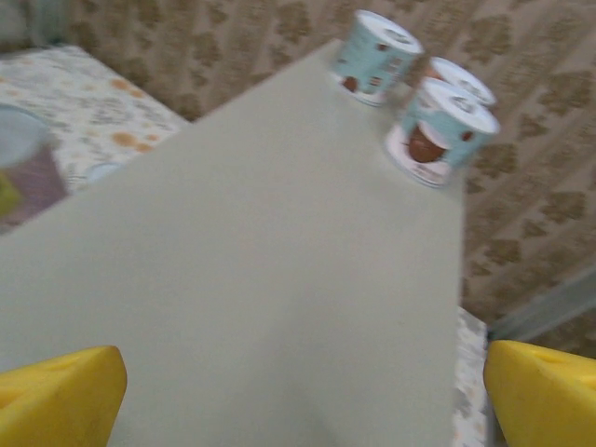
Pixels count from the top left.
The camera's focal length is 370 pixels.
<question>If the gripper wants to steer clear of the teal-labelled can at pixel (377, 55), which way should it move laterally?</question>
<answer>left</answer>
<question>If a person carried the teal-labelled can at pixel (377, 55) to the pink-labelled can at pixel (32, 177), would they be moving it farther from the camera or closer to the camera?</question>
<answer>closer</answer>
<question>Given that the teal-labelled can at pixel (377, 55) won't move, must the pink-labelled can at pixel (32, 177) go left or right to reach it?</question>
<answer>right</answer>
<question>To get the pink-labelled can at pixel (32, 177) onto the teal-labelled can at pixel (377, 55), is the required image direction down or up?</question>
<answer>up</answer>
